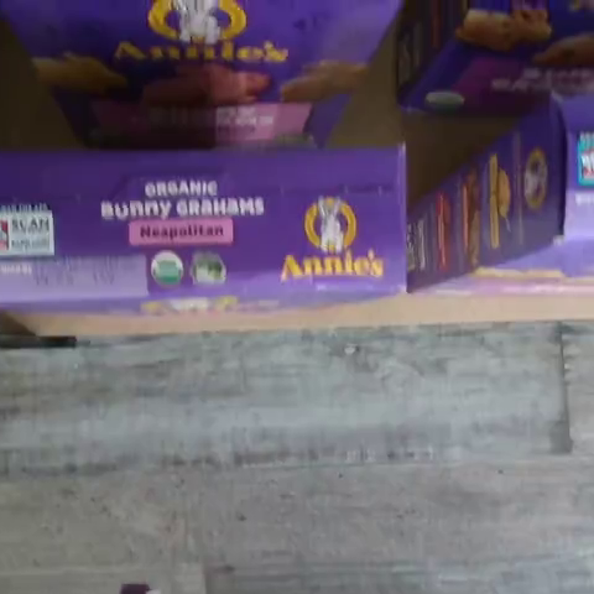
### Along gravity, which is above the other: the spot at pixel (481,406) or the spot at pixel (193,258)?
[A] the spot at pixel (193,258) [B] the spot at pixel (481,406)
A

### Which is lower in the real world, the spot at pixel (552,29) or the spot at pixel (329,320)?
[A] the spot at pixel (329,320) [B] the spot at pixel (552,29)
A

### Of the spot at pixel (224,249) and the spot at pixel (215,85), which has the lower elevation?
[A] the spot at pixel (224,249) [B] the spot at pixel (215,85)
B

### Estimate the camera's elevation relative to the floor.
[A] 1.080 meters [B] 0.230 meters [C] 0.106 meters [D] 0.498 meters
D

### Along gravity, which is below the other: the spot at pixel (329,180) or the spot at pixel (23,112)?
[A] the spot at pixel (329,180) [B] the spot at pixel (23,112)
B

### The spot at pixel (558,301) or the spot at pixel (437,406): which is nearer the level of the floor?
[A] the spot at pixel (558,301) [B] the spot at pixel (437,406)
B

